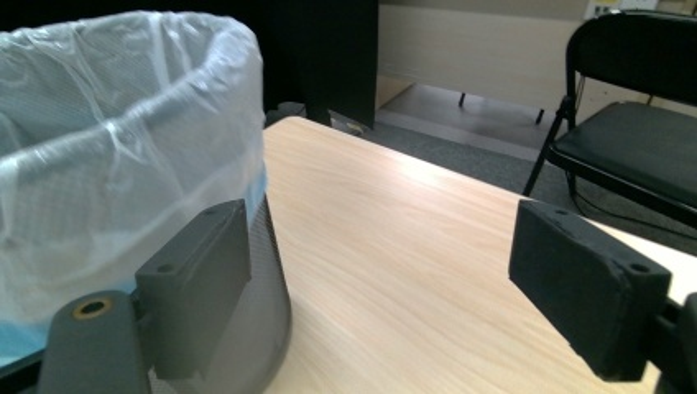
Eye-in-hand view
how far the surface at (332, 61) from the surface at (489, 371)
In centimetres, please.
Answer:
148.1
how far the surface at (296, 176) from the surface at (543, 322)
In centimetres, please.
Answer:
37.3
how far the surface at (217, 130) from the surface at (462, 245)
In centimetres, please.
Answer:
33.3
